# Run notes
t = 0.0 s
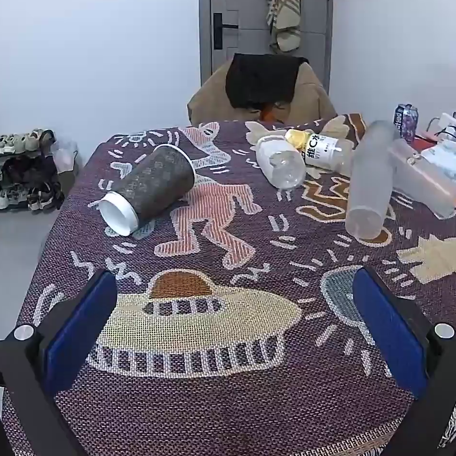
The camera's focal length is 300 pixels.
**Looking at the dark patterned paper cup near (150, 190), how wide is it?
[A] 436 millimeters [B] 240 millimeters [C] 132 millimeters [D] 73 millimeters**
[D]

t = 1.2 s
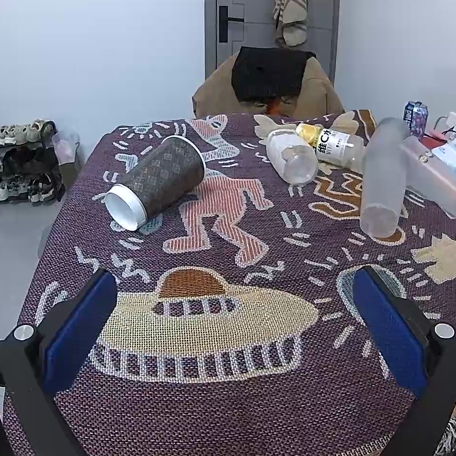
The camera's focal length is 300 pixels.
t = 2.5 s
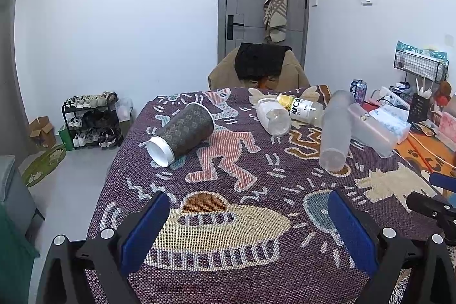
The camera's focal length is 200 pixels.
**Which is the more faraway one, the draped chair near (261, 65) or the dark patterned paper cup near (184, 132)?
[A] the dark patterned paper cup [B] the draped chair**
[B]

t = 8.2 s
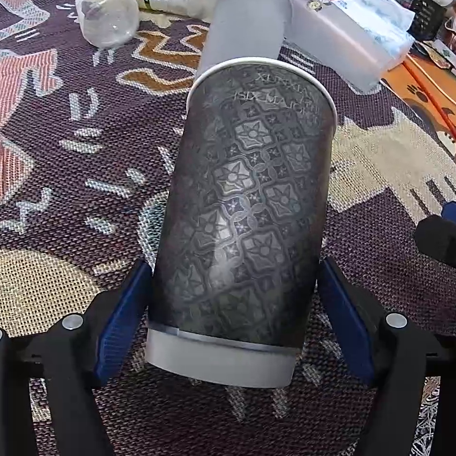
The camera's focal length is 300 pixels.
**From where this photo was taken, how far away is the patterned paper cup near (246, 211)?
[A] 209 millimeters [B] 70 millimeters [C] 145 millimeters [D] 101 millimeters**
[D]

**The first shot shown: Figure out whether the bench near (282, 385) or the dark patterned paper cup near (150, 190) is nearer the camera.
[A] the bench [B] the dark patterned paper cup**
[A]

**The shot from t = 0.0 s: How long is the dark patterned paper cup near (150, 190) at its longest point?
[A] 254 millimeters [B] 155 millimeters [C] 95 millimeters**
[B]

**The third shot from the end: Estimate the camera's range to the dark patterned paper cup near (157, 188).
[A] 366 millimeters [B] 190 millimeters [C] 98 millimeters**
[A]

